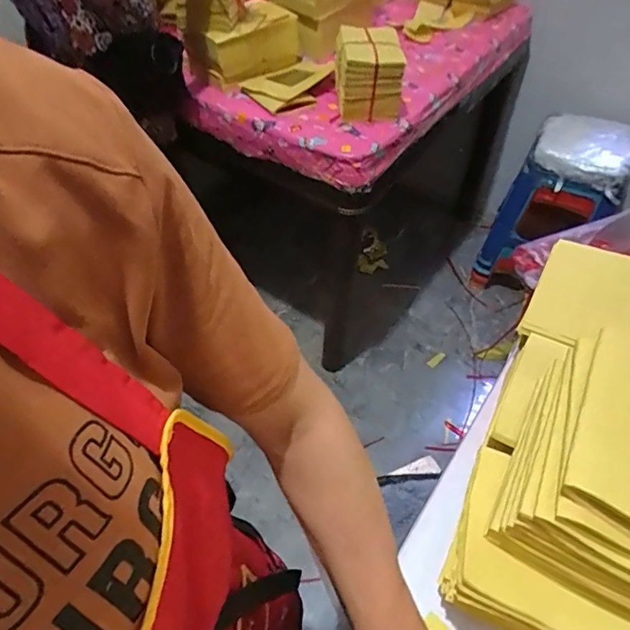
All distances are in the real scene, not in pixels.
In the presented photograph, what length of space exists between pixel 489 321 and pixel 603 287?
130.1cm

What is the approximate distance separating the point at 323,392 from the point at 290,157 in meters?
0.84

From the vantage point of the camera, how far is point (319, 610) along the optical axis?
1.19 m

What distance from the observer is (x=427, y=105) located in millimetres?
1154

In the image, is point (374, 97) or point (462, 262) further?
point (462, 262)

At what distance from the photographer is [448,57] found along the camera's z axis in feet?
4.30

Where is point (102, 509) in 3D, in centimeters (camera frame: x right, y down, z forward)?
(-7.9, 7.2, 18.5)

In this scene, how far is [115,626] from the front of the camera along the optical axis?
0.19 metres

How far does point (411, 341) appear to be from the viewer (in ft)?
5.77

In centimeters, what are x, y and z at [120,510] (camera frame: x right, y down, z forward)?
(-7.5, 7.5, 19.1)

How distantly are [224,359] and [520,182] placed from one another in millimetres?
1541

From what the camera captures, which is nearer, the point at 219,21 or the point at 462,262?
the point at 219,21

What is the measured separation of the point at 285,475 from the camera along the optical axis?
14.34 inches

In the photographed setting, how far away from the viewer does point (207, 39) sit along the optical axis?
3.578ft

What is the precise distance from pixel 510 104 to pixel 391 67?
27.52 inches

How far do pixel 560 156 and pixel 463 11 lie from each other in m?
0.52

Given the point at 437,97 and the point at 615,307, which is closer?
the point at 615,307

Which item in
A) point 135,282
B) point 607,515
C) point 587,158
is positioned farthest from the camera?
point 587,158

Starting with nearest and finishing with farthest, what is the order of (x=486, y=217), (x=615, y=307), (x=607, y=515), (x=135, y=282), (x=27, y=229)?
(x=27, y=229), (x=135, y=282), (x=607, y=515), (x=615, y=307), (x=486, y=217)

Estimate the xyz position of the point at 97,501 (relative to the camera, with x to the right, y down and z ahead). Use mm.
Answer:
(-80, 69, 184)

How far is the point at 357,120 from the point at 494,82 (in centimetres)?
64.9

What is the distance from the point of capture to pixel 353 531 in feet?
1.14

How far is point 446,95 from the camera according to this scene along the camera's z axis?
3.834 feet
